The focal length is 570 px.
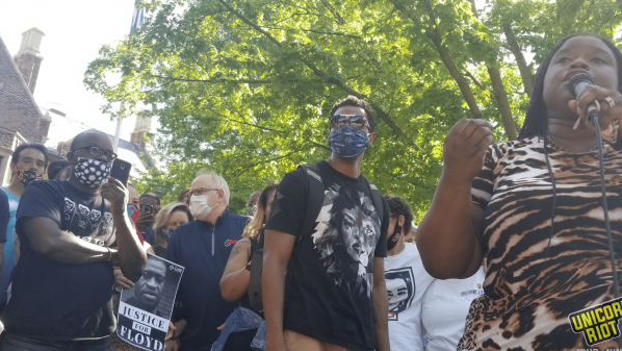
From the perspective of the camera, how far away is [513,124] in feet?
32.9

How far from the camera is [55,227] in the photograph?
3.52 metres

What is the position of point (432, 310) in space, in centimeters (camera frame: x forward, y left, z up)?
(434, -93, -104)

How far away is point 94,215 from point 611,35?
9.86 m

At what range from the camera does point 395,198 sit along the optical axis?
5.00 m

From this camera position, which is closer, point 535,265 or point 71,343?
point 535,265

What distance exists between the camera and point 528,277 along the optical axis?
61.2 inches

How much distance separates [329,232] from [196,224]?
2336 mm

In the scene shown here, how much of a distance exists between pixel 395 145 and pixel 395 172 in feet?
1.90

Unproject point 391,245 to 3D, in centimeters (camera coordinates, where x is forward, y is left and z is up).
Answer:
(463, -66, -57)

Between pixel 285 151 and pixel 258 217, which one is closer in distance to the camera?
pixel 258 217

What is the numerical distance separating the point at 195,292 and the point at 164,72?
10145 mm

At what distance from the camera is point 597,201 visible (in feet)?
5.10

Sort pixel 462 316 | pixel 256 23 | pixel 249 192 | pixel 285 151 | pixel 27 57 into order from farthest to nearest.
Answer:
pixel 27 57, pixel 249 192, pixel 285 151, pixel 256 23, pixel 462 316

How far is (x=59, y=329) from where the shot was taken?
342 centimetres

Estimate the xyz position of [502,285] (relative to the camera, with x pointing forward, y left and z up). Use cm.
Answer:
(162, -55, -32)

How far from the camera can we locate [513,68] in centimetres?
1361

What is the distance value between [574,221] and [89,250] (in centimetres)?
299

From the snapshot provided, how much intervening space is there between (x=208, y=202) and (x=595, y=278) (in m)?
3.99

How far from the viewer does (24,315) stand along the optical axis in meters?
3.36

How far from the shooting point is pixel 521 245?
63.1 inches

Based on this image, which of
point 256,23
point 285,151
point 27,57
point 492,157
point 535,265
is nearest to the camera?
point 535,265
